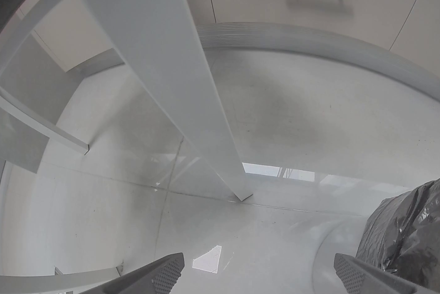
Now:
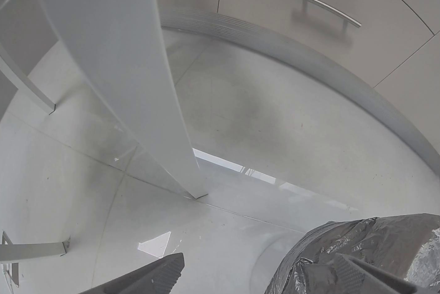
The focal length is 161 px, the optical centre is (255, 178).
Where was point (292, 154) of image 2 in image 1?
[328, 138]
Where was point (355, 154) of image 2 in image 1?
[392, 124]
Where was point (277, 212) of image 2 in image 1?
[327, 200]
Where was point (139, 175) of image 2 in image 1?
[182, 190]
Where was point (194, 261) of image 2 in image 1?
[249, 264]
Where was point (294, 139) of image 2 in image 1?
[327, 122]
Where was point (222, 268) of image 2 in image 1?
[280, 268]
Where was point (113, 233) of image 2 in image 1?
[165, 250]
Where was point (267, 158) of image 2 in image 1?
[304, 146]
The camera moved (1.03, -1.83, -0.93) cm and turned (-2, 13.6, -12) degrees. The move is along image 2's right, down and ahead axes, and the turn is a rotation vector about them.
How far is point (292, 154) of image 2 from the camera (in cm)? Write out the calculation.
In image 1: (328, 138)
Lens distortion: too large to triangulate
Depth by eye ≈ 35.3 cm
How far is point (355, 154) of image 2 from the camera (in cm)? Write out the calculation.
In image 1: (392, 124)
Lens distortion: too large to triangulate
Depth by eye ≈ 41.0 cm
